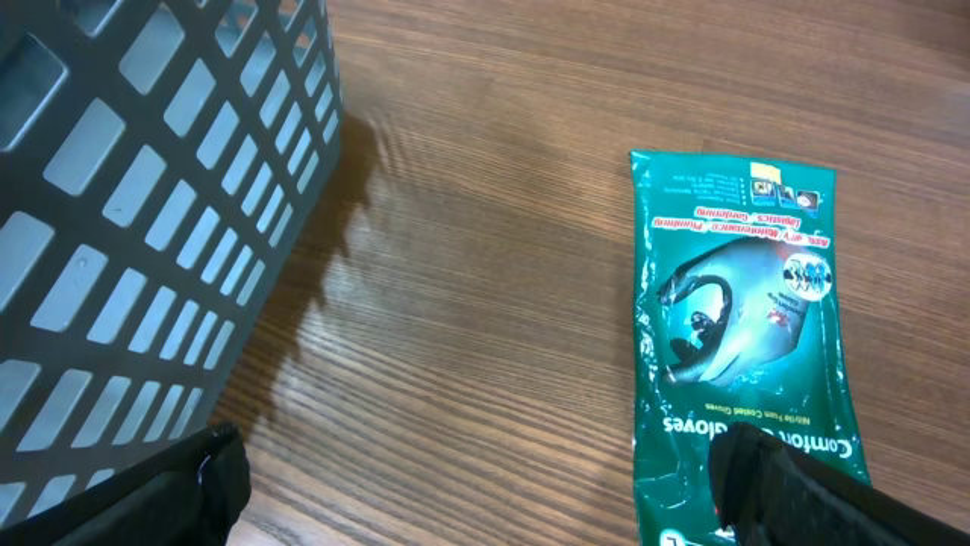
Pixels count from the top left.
required lateral move for the packet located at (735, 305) = right
tool tip to the packet along axis (centimetres) = 19
